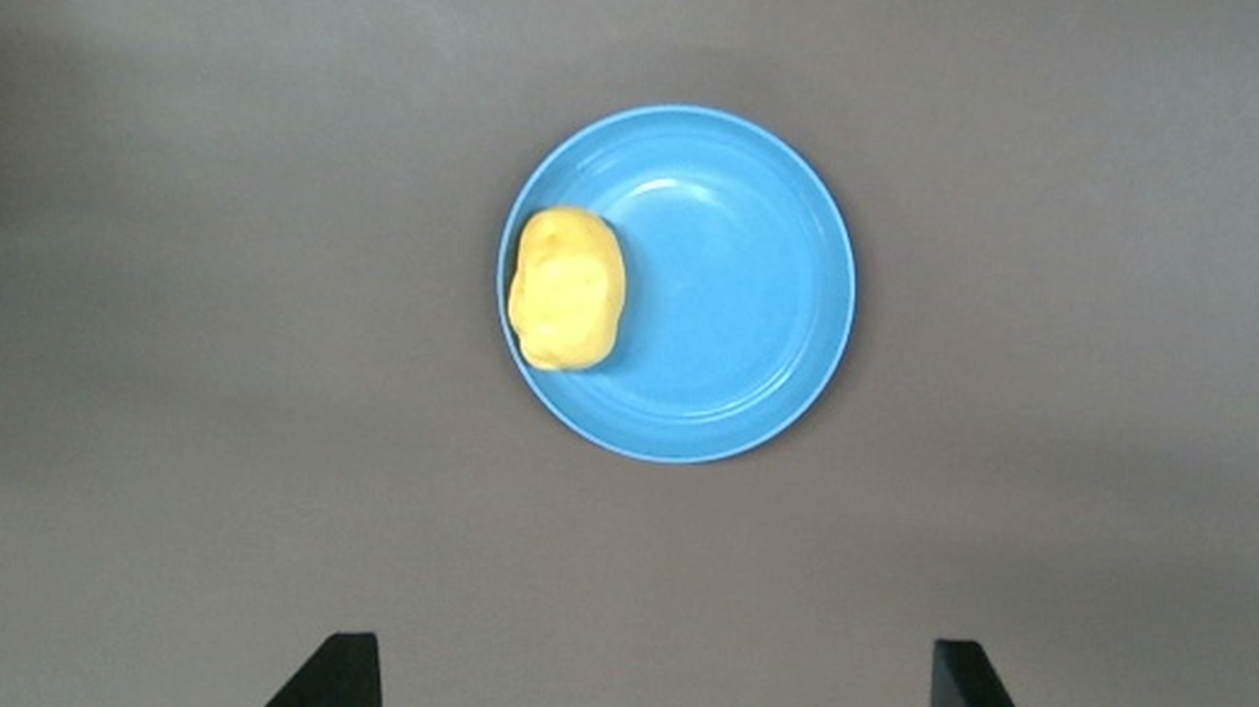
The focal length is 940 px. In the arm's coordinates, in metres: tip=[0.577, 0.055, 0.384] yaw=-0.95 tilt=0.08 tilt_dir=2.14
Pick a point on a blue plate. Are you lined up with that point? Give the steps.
Blue plate: pixel (739, 267)
Where the gripper would land: (753, 348)
Gap right in the image: about -0.007 m
Gap up in the image: about 0.047 m
Image right, in the arm's axes = (cos(yaw), sin(yaw)) = (cos(-0.95), sin(-0.95)) = (0.582, -0.813)
Image up, in the arm's axes = (-sin(yaw), cos(yaw)) = (0.813, 0.582)
Move = gap right * image right + gap up * image up = -0.007 * (0.582, -0.813) + 0.047 * (0.813, 0.582) = (0.034, 0.033) m
Goal = tip + move = (0.577, 0.055) + (0.034, 0.033) = (0.611, 0.088) m
Length of the move = sqrt(0.034^2 + 0.033^2) = 0.047 m
Lined up (within 0.02 m)? 0.047 >= 0.02, so no
